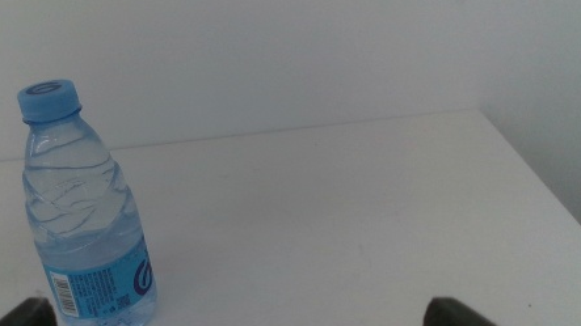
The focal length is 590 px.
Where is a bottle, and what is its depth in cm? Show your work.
Position in the image: (83, 216)
Edges: (31, 224), (132, 196)
Size in pixels = √((132 - 31)² + (224 - 196)²) = 105 px
True size ≈ 6.1 cm
Depth = focal length × true size / size in pixels = 590 × 6.1 / 105 = 34.3 cm
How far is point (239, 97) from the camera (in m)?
0.626
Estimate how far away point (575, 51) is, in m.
0.580
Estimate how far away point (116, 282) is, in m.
0.361
